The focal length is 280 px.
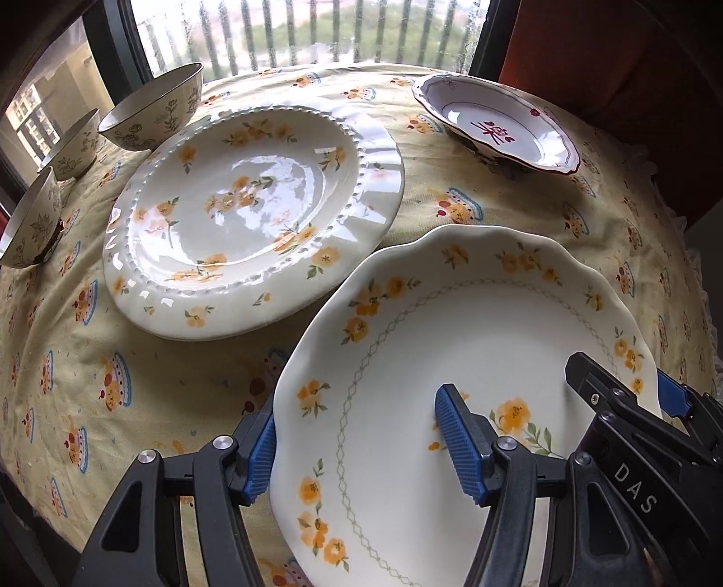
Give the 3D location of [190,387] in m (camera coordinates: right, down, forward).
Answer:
(-0.097, 0.040, 0.130)

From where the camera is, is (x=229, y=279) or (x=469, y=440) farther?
(x=229, y=279)

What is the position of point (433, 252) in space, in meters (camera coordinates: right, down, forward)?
(0.033, -0.031, 0.129)

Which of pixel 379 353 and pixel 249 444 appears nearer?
pixel 249 444

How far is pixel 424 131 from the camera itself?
0.700ft

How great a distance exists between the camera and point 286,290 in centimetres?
11.6

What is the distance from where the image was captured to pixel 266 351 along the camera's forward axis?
0.138 metres

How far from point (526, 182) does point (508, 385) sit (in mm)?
184

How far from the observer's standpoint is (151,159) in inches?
5.80

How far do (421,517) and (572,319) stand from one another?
13.9cm

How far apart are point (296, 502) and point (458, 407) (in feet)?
0.231

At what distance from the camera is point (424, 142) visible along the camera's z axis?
0.676ft

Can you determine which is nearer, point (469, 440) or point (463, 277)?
point (469, 440)

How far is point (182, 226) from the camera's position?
0.509ft

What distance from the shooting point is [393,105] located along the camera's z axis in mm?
228

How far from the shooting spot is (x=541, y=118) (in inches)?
8.25

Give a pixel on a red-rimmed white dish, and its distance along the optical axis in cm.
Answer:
(497, 121), 22.5 cm

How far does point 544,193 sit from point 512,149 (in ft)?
0.186
